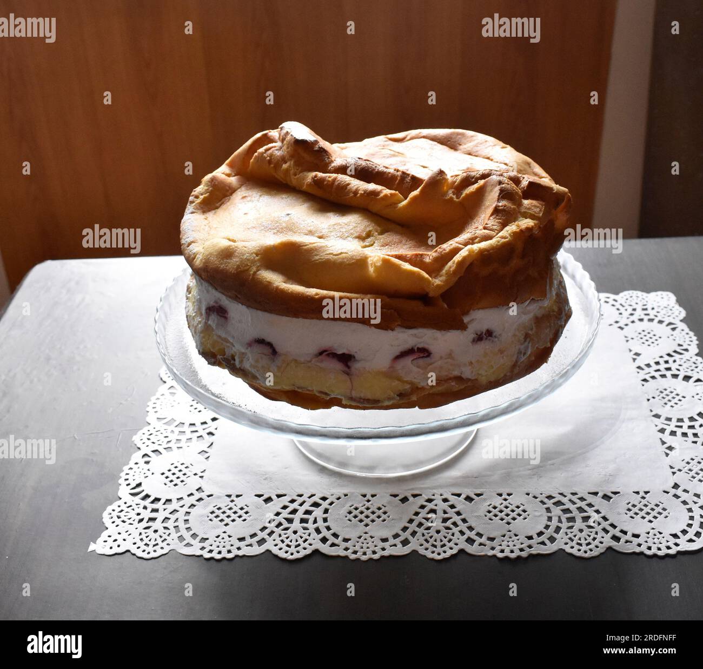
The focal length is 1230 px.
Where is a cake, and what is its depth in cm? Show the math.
Location: (375, 266)
Edge pixels: (192, 268), (557, 266)
Apparent span = √((557 − 192)² + (268 − 266)²) = 365 px
Physical span ≈ 24.8 cm
Distance = focal length × physical span / apparent span = 1230 × 24.8 / 365 = 83.6 cm
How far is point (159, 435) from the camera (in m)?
0.917
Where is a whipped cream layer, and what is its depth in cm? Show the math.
Location: (374, 345)
Edge pixels: (191, 328), (529, 348)
Apparent span = √((529 − 191)² + (348 − 328)²) = 339 px
Physical span ≈ 22.6 cm
Distance = focal length × physical span / apparent span = 1230 × 22.6 / 339 = 82.0 cm
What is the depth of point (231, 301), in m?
0.844
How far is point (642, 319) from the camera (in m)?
1.021
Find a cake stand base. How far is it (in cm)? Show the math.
Location: (386, 455)
Edge pixels: (307, 456), (468, 446)
Apparent span = √((468 − 307)² + (456 − 446)²) = 161 px
Physical span ≈ 11.6 cm
Distance = focal length × physical span / apparent span = 1230 × 11.6 / 161 = 88.6 cm
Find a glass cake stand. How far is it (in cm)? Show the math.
Location: (377, 427)
Edge pixels: (190, 395), (574, 374)
Apparent span = √((574 − 190)² + (395 − 374)²) = 385 px
Physical span ≈ 27.0 cm
Distance = focal length × physical span / apparent span = 1230 × 27.0 / 385 = 86.3 cm
